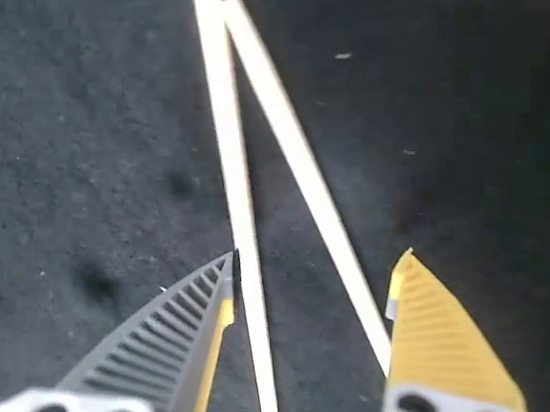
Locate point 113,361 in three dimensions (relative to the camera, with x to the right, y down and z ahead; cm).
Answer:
(-3.2, 3.1, 8.5)

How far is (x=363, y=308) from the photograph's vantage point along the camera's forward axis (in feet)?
0.473

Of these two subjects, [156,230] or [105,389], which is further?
[156,230]

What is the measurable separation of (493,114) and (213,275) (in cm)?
8.5

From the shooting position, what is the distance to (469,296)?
0.144 m

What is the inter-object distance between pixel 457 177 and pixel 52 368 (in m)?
0.147

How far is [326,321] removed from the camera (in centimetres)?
14.6

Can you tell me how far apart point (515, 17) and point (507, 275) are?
77 mm

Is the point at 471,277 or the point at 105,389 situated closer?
the point at 105,389

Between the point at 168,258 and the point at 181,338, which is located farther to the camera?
the point at 168,258

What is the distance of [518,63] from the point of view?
110 millimetres

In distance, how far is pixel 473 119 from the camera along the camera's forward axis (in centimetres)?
11.6

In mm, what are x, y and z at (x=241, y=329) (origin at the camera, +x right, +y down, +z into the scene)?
(-11, 41, 146)

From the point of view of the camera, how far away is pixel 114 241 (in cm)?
12.8

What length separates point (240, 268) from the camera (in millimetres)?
133

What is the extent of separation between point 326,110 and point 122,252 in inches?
2.88

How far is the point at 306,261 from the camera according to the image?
5.30 inches

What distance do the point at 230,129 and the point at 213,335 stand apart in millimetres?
52

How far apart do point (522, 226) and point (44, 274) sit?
14.5cm

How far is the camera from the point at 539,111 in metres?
0.115

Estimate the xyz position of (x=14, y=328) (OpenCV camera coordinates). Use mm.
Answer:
(-86, 41, 142)
